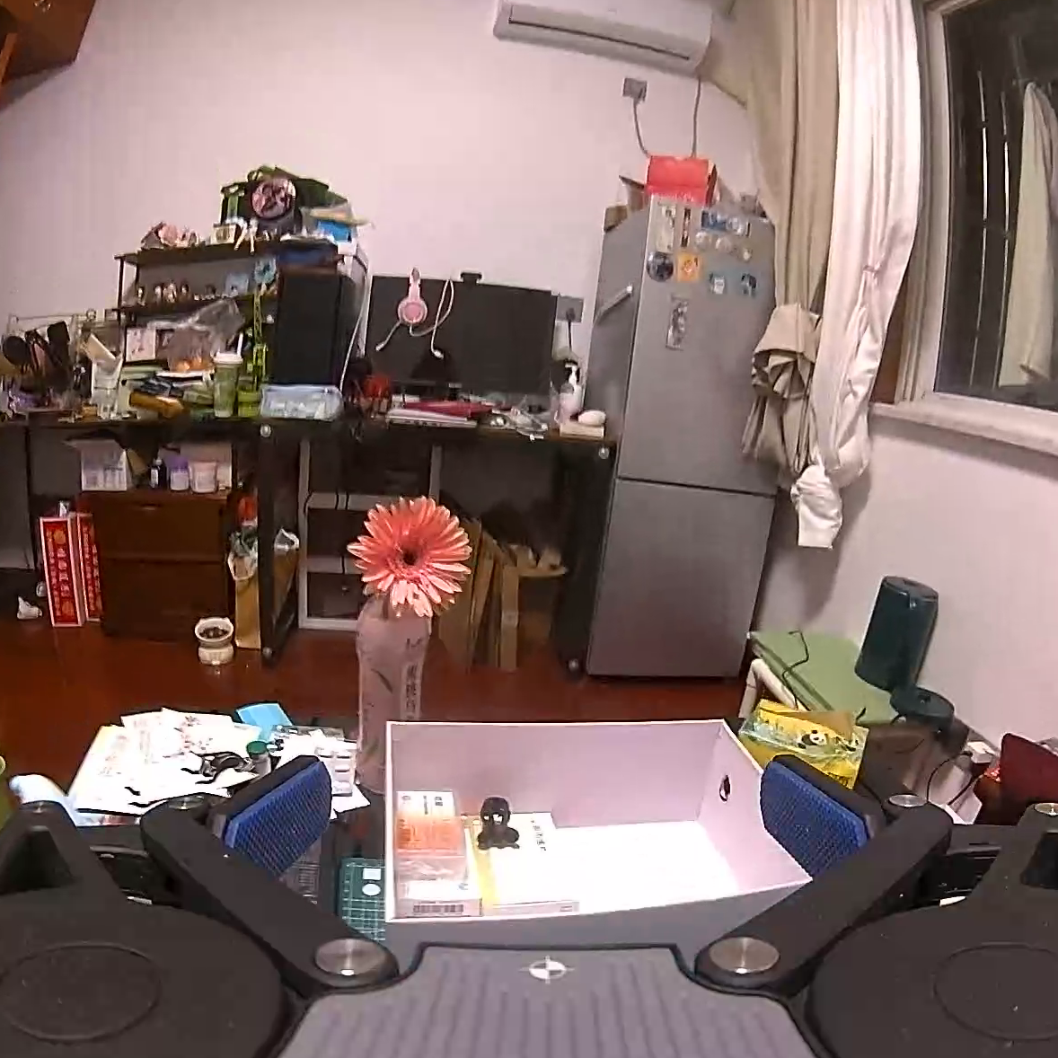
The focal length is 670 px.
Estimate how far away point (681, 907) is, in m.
0.347
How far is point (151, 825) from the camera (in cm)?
8.0
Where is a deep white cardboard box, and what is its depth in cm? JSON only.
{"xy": [667, 863], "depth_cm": 54.0}
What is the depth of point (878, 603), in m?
1.335
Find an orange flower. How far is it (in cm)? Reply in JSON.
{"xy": [413, 551], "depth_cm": 53.1}
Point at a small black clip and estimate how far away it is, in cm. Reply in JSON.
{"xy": [498, 834], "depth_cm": 50.7}
